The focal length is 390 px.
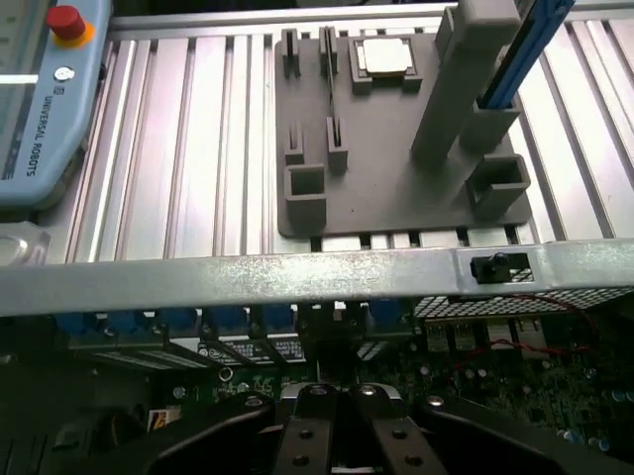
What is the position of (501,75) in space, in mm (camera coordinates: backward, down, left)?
(-281, -121, -135)

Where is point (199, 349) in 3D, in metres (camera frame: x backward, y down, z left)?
(-0.185, 0.051, 0.055)

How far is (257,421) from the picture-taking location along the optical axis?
9.7 centimetres

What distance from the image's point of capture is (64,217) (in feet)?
1.059

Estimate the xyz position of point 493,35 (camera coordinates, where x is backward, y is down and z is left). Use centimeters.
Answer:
(-21.2, -11.4, -9.8)

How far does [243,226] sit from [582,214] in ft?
0.916

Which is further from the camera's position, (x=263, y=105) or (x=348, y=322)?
(x=263, y=105)

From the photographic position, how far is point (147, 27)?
41.8 cm

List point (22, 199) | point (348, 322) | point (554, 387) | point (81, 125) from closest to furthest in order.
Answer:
point (348, 322)
point (554, 387)
point (22, 199)
point (81, 125)

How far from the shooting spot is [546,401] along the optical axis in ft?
0.814

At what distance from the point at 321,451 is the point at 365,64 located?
355 mm

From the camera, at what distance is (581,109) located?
0.364 meters

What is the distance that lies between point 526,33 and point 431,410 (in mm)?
256

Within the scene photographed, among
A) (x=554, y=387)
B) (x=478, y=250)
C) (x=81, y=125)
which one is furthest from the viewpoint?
(x=81, y=125)

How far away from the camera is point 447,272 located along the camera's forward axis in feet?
0.414

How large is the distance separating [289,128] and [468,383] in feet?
0.772

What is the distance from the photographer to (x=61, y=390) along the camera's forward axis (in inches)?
6.51

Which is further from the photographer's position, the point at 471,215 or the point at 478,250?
the point at 471,215

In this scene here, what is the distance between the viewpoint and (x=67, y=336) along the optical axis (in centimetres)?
16.0

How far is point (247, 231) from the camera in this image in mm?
317

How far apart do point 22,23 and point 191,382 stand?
1.276ft

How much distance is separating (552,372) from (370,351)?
14.0 centimetres

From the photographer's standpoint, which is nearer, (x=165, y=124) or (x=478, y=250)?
(x=478, y=250)
